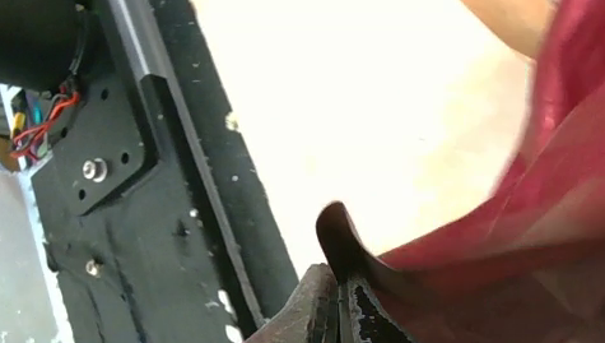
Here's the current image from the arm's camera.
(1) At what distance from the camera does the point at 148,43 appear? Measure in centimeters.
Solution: 31.8
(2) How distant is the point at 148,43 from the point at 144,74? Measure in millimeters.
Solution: 20
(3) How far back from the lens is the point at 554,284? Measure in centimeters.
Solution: 17.6
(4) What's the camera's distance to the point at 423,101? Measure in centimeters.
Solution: 21.3
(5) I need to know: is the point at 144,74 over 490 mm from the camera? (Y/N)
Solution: N.
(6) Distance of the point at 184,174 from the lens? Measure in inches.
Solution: 11.3
